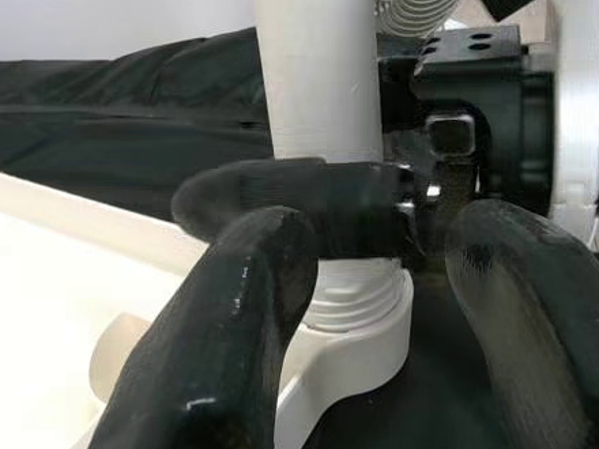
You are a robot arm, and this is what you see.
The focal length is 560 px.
the spot at pixel x=470, y=45 depth value ... 0.141m
the spot at pixel x=117, y=85 range from camera ... 0.517m
the spot at pixel x=283, y=129 distance to camera ... 0.174m
